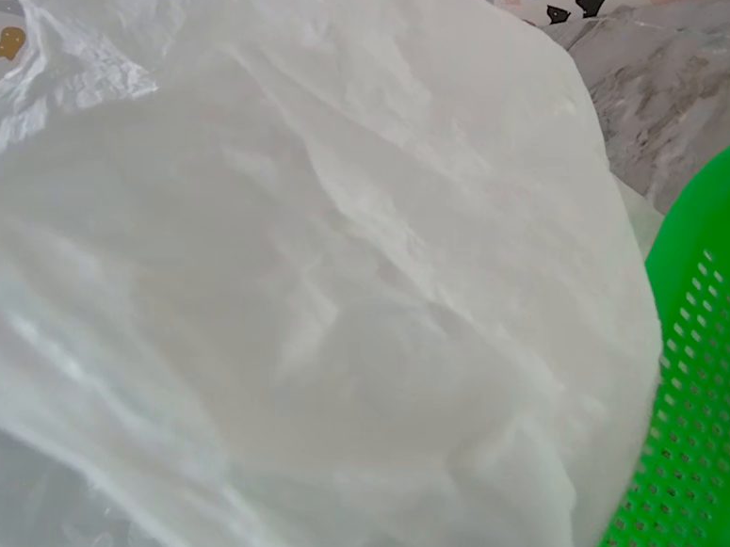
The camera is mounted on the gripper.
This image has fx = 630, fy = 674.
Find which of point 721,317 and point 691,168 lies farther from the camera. Point 691,168 is the more distant one.
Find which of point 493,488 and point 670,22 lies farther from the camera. Point 670,22 is the more distant one.
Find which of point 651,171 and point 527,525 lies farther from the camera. Point 651,171 is the more distant one.
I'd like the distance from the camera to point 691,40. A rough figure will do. Roughly 17 inches.
